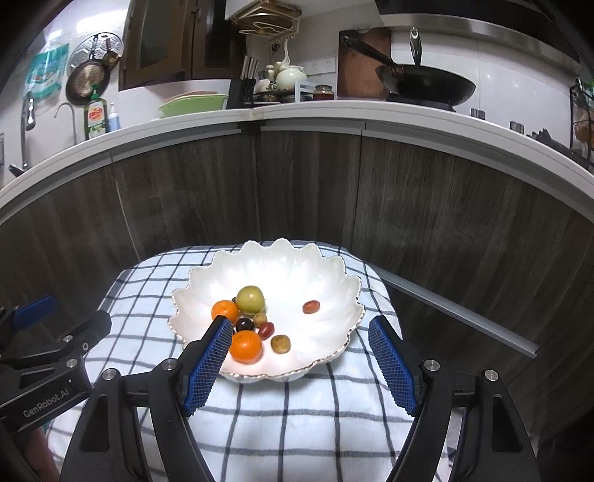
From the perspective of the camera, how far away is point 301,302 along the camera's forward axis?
0.386 meters

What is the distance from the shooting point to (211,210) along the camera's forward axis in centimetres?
66.8

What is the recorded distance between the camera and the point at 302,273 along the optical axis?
0.420 meters

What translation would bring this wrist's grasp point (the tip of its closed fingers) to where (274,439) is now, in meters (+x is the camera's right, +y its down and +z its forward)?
(-0.030, 0.174, 0.068)

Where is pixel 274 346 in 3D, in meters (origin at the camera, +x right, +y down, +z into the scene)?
(-0.033, 0.124, 0.292)

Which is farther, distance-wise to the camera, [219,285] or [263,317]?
[219,285]

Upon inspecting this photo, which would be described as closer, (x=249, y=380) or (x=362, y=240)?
(x=249, y=380)

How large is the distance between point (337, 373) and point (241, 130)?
27.30 inches

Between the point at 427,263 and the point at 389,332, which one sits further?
the point at 427,263

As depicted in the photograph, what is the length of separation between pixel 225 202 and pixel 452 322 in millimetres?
734

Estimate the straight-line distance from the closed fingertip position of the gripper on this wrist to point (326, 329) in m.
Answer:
0.217

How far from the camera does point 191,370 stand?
0.232ft

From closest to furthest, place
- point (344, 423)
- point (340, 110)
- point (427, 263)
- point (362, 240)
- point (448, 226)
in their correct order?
point (344, 423) < point (448, 226) < point (340, 110) < point (427, 263) < point (362, 240)

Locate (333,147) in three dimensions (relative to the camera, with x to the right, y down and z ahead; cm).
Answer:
(8.1, -25.5, 49.6)

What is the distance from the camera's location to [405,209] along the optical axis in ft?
1.448

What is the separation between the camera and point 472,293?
0.391 m

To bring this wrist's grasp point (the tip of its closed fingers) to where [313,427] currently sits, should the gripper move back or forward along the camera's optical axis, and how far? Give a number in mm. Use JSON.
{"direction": "forward", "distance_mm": 81}

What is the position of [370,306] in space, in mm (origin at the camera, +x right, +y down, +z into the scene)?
(122, 88, 375)

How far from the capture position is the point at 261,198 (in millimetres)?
767

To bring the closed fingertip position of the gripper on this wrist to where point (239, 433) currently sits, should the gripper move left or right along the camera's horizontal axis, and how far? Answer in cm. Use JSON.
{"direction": "left", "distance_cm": 7.2}

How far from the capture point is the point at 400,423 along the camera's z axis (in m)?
0.190

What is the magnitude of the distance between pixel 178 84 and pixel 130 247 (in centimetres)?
87.8

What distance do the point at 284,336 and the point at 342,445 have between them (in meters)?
0.168

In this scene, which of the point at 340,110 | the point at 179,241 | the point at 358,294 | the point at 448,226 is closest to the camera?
the point at 358,294

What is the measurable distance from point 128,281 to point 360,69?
1181mm

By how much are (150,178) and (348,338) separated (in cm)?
58.5

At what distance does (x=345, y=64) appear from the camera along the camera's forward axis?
2.595 ft
